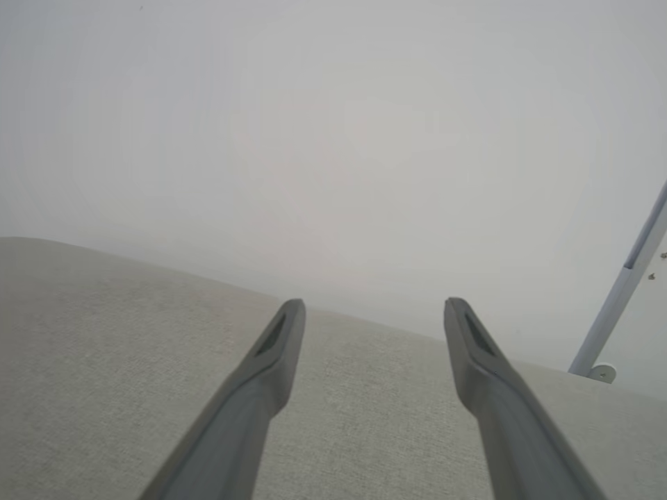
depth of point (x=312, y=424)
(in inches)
10.9
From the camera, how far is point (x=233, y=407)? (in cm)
7.1
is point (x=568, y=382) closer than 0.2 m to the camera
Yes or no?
No
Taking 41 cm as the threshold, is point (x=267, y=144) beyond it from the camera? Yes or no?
Yes
